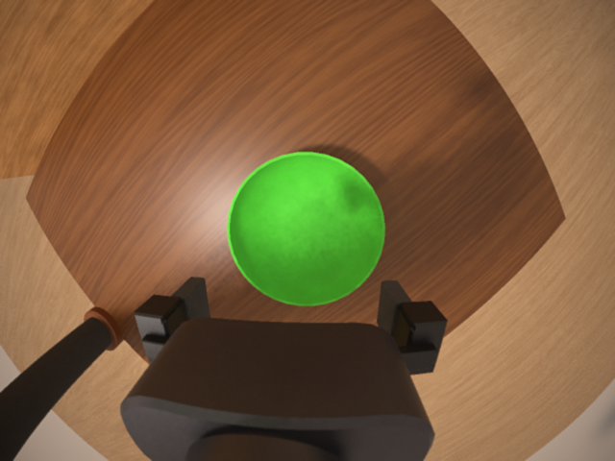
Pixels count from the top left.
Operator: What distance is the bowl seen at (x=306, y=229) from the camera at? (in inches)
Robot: 13.8 inches
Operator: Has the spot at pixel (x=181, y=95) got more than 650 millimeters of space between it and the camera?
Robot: no
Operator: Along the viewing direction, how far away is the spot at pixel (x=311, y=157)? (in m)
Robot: 0.294 meters
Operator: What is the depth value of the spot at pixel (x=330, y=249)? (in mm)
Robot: 355 millimeters
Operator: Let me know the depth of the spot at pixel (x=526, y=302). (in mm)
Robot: 1374 millimeters
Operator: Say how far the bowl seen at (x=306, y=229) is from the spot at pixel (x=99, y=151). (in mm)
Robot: 351 millimeters
